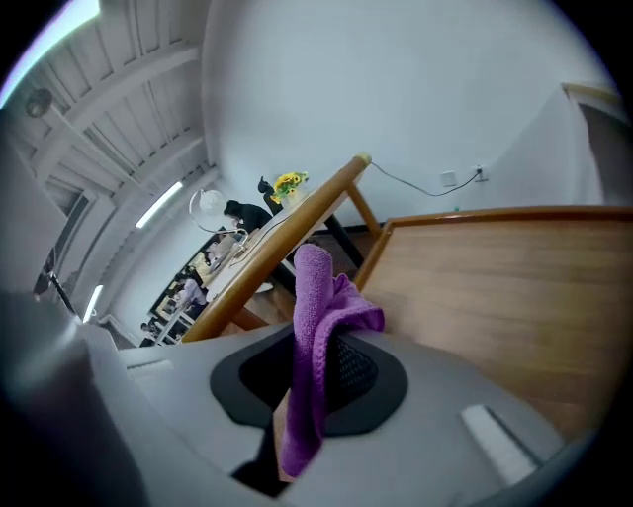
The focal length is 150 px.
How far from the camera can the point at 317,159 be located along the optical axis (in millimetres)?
1170

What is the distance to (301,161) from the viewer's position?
1.298m

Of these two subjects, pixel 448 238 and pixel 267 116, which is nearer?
pixel 448 238

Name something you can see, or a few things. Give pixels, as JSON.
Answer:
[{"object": "fuzzy purple cloth", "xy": [318, 316]}]

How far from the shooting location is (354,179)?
0.212 meters

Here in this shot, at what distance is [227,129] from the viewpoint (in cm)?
148.6

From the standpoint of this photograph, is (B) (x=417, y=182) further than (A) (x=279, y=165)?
No

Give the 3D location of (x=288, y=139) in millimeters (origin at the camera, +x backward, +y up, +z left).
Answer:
(-1163, 999, 266)

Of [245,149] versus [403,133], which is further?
[245,149]

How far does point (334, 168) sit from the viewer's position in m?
1.137

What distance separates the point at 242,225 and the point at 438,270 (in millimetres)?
1719

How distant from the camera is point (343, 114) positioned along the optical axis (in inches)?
29.39

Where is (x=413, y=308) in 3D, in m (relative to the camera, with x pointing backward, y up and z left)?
(-0.136, -0.063, -0.102)

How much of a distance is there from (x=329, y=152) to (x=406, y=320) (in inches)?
48.43

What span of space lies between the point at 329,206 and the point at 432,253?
0.475ft

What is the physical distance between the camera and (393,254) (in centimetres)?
20.4

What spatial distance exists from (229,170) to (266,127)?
6.181ft

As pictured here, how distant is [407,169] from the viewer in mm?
770
